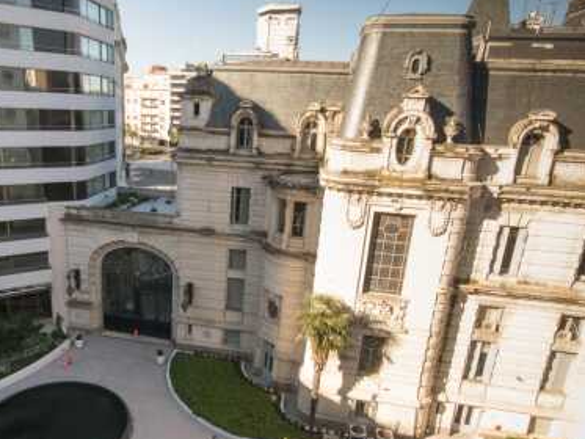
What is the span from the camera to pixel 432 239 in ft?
90.0

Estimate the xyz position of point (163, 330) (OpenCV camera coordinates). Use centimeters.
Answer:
(-1169, 1001, 3881)

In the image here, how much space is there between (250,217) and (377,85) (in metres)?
12.6

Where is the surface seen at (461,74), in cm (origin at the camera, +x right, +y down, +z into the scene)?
(939, -824, 2868)

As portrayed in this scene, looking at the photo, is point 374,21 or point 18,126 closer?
point 374,21

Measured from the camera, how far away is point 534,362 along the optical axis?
100 ft

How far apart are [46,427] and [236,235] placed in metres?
18.7

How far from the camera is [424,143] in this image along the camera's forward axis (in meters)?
26.5

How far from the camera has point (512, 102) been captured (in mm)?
29799

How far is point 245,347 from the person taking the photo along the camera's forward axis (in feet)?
121

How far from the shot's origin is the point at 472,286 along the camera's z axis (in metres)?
29.4

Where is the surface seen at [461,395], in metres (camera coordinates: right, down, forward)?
(10.76, 11.61, 31.08)

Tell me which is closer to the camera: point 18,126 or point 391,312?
point 391,312

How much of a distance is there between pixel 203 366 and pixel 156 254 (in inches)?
396

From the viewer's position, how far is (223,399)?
103 ft

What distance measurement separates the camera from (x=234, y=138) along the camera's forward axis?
33.3 m

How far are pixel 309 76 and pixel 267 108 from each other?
3.75m

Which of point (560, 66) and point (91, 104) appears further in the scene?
point (91, 104)

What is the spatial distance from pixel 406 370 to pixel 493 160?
533 inches

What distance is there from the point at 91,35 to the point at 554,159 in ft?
121

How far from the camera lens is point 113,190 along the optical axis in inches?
1853
